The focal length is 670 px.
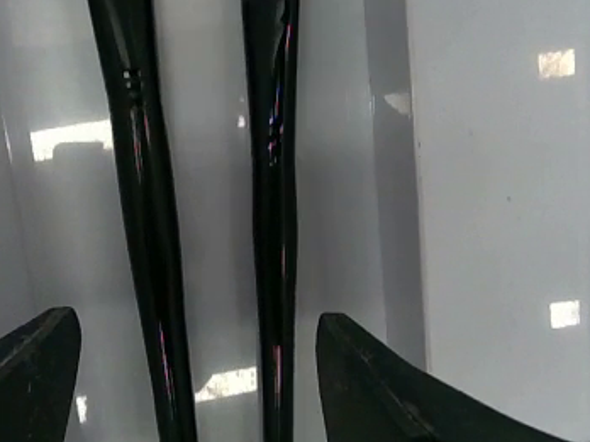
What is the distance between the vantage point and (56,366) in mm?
127

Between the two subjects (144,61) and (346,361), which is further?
(144,61)

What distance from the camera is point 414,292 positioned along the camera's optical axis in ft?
0.630

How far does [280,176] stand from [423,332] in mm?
64

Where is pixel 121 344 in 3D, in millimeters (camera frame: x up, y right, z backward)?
(-34, -48, -179)

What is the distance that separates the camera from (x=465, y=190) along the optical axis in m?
0.190

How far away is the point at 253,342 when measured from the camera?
186 mm

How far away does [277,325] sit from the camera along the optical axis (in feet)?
0.586

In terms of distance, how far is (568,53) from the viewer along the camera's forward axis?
0.188 metres

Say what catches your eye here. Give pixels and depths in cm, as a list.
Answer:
- tray [534,170]: 19.2 cm

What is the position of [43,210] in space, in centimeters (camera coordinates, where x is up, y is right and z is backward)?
(0.3, -6.6, -16.9)

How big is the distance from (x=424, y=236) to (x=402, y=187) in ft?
0.051

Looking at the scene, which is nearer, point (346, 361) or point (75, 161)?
point (346, 361)

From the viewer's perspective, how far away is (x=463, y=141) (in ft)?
0.615

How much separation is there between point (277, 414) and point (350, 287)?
4.1 cm

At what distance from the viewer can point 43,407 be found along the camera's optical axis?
0.117 meters

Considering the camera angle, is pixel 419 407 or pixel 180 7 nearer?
pixel 419 407

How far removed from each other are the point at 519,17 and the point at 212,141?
3.45 inches
